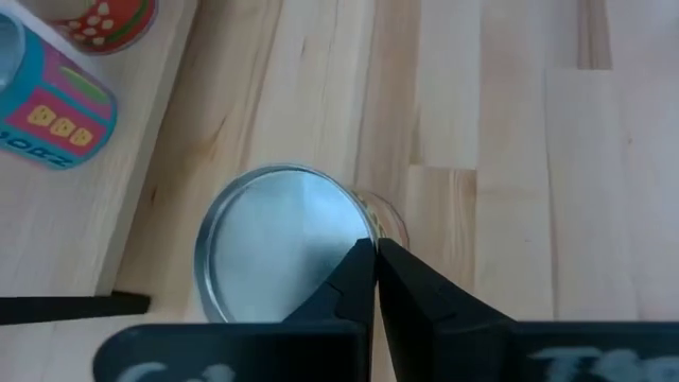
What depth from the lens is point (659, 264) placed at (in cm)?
18.9

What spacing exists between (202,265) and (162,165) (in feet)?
0.49

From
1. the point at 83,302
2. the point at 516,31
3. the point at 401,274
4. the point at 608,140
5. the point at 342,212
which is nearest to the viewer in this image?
the point at 401,274

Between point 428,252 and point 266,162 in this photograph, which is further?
point 266,162

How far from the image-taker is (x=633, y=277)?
0.19m

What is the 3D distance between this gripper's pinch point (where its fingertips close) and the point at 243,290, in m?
0.05

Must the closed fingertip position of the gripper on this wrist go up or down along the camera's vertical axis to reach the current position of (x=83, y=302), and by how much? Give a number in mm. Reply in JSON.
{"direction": "down", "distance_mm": 38}

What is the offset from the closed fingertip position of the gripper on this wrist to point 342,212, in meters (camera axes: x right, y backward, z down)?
(-0.010, -0.005, -0.013)

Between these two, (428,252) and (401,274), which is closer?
(401,274)

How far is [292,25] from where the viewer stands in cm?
26.5

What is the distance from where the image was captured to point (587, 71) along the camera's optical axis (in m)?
0.23

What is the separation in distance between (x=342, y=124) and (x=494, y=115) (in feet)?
0.33

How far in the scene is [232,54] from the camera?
0.26m

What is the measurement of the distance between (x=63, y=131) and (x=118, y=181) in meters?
0.04

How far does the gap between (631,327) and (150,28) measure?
27.2 cm

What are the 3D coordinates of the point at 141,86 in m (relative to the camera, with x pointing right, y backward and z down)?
(-0.125, -0.212, -0.067)

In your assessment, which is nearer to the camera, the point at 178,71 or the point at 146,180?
the point at 146,180

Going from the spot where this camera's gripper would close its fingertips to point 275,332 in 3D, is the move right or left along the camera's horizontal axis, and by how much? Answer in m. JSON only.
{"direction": "left", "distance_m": 0.017}

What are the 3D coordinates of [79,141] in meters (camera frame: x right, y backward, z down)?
(-0.146, -0.188, -0.029)

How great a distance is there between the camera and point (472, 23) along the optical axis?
0.25 meters

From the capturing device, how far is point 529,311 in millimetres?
191

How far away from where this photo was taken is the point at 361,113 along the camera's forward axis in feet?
0.78

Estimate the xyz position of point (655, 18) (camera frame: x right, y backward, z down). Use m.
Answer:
(0.210, -0.230, -0.118)

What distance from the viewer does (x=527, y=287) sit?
19.5 centimetres

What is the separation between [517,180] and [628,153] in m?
0.07

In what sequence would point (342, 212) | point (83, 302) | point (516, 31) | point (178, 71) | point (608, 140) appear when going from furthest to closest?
point (178, 71)
point (516, 31)
point (608, 140)
point (83, 302)
point (342, 212)

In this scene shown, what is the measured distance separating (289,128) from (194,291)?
0.12m
